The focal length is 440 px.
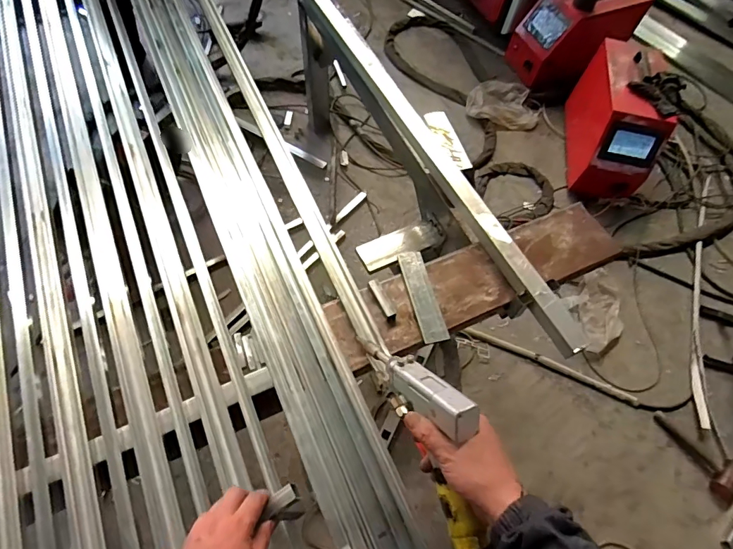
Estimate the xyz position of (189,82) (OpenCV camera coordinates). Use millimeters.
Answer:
(-411, -447, 1025)

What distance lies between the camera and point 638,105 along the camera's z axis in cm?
169.0

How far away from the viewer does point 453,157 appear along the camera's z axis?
1.036 m

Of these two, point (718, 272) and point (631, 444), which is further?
point (718, 272)

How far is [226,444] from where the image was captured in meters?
0.686

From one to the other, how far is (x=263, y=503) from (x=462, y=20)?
249.8 centimetres

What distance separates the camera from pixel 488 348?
1531 mm

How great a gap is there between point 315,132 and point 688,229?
1.624m

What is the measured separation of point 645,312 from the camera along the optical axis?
164.0 cm

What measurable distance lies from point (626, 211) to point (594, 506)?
3.647 ft

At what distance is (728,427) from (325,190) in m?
1.627

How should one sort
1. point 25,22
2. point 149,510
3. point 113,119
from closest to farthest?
point 149,510
point 113,119
point 25,22

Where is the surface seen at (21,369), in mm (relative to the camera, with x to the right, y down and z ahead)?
(-564, 155, 720)

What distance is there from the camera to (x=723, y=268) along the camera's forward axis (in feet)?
5.714

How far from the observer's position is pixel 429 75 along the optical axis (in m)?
2.179

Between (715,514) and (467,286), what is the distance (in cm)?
113.8

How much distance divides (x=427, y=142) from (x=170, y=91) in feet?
1.952

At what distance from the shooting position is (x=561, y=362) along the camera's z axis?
150.4 centimetres

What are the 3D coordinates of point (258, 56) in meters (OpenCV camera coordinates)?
(-0.530, -1.070, 2.161)

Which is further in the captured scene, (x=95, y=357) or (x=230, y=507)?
(x=95, y=357)

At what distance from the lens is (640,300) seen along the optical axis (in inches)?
65.62

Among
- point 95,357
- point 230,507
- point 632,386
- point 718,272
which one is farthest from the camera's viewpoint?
point 718,272

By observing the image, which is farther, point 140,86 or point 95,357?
point 140,86
